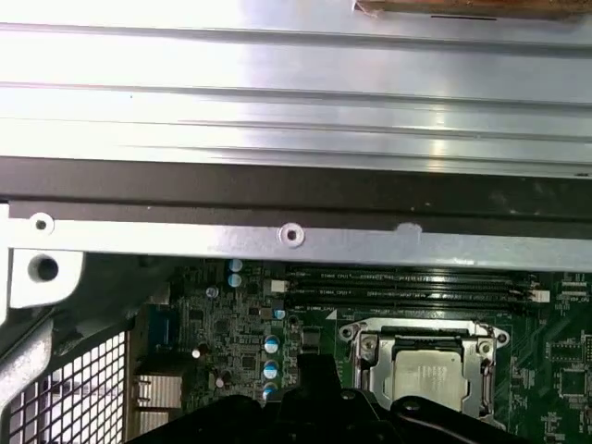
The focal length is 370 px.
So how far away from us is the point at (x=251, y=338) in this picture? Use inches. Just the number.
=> 8.7
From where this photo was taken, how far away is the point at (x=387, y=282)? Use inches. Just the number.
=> 8.6
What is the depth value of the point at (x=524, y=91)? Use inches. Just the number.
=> 9.7
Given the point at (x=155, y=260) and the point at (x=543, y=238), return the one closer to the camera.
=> point at (x=543, y=238)
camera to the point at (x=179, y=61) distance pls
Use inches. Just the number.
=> 9.6
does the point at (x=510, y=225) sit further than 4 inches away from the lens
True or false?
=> false
